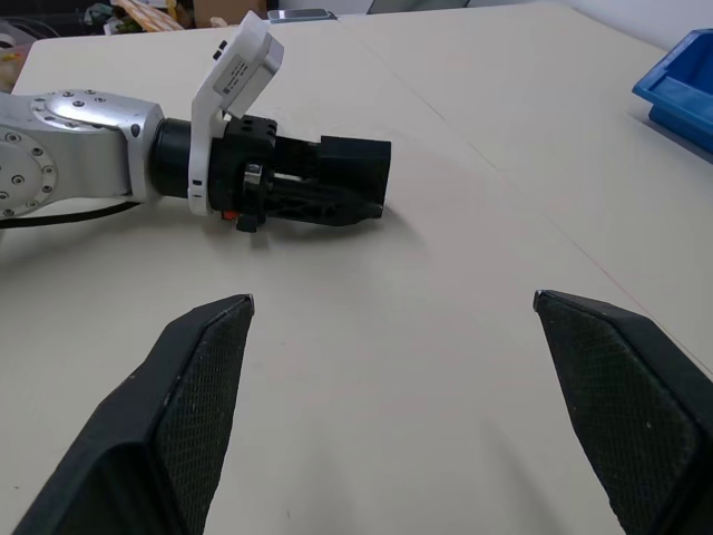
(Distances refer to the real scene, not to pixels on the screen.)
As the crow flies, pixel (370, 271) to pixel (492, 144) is 20.6 centimetres.
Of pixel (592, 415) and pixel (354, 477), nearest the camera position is pixel (592, 415).
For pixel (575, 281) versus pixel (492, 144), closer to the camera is pixel (575, 281).
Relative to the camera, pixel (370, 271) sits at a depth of 28.2 centimetres.
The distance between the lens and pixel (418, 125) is 42.4 centimetres.
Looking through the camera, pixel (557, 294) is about 9.6 centimetres away.
